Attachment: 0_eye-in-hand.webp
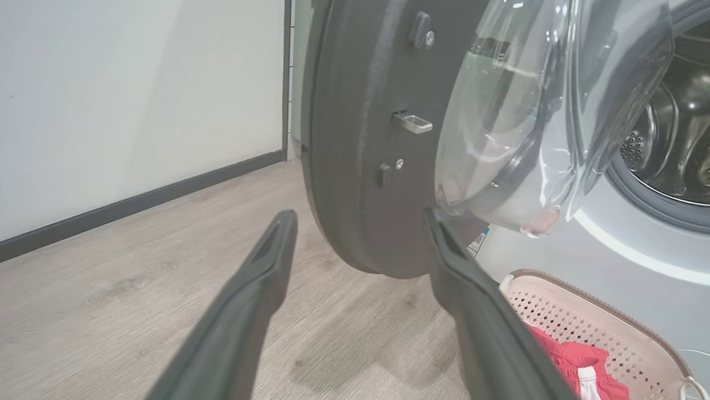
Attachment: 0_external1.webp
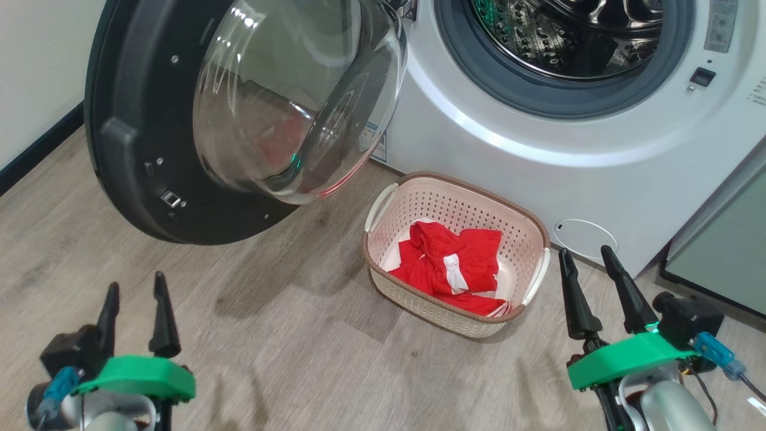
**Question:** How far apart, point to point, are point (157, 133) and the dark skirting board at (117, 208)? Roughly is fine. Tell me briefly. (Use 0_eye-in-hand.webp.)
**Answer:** Looks like 22 cm.

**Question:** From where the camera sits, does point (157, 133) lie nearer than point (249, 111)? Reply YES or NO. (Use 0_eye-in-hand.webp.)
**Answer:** YES

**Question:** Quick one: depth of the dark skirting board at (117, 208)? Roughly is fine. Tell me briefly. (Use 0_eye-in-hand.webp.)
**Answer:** That's 80 cm.

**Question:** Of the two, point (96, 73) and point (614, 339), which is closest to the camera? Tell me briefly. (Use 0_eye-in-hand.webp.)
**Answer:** point (614, 339)

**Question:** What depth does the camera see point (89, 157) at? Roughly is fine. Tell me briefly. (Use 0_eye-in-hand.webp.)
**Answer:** Depth: 70 cm.

